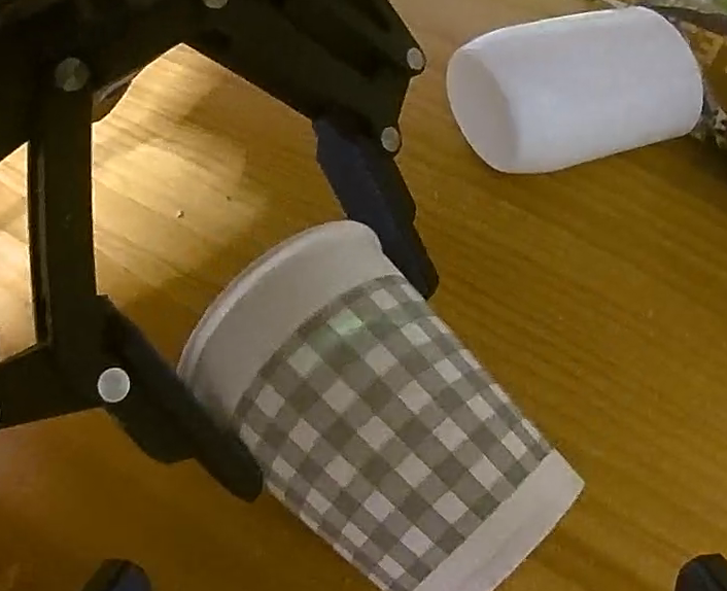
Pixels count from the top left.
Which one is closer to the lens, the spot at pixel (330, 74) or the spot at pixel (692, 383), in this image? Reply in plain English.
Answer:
The spot at pixel (330, 74) is closest.
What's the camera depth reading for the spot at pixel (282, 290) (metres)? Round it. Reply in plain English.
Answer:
Roughly 0.14 metres from the viewpoint.
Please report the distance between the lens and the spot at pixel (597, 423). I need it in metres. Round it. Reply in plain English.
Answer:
Around 0.19 metres.
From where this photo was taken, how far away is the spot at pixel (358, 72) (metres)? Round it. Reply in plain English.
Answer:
Approximately 0.17 metres.
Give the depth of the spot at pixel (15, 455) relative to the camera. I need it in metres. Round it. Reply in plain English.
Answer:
The spot at pixel (15, 455) sits about 0.19 metres away.
